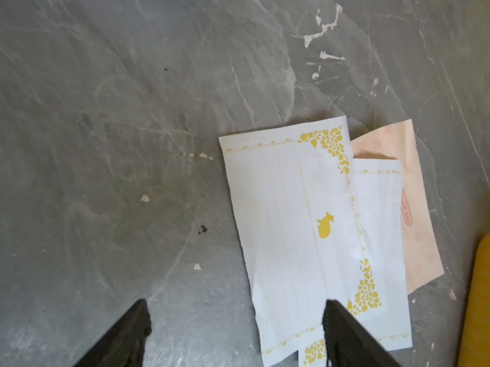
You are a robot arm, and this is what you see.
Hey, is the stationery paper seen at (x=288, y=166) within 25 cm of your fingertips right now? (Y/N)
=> Y.
